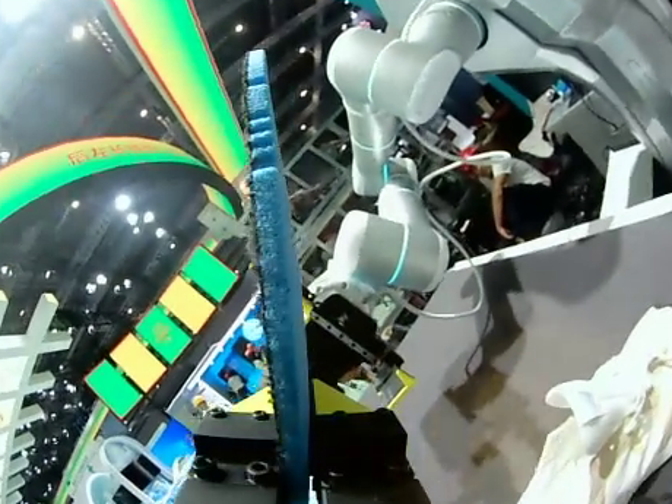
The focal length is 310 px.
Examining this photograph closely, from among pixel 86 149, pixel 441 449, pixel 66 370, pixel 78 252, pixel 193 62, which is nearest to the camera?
pixel 441 449

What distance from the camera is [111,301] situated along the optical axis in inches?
224.53

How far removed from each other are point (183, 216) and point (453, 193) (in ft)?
19.076

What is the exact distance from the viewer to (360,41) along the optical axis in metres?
0.387

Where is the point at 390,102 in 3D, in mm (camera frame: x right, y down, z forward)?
(83, -221, 417)

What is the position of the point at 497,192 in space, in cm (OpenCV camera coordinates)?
(118.2, -44.8, 201.8)

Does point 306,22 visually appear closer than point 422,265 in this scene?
No

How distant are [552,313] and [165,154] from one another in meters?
5.570

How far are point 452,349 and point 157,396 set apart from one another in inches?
313.32

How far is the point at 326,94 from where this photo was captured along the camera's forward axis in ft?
23.842

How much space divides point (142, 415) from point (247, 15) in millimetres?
9100

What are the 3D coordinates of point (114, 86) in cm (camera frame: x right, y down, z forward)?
(-330.9, -261.8, 333.0)

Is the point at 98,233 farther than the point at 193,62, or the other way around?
the point at 98,233

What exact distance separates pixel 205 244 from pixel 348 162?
590.1cm

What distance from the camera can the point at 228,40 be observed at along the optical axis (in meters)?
4.392

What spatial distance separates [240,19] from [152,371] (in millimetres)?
7945

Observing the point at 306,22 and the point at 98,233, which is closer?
the point at 98,233

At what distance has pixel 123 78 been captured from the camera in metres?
3.353

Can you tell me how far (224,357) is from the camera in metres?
6.910

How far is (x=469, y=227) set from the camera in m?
2.730

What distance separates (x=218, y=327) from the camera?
7.208 meters

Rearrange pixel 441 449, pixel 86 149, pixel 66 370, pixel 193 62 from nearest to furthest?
pixel 441 449, pixel 86 149, pixel 193 62, pixel 66 370

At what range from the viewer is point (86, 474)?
10.381ft
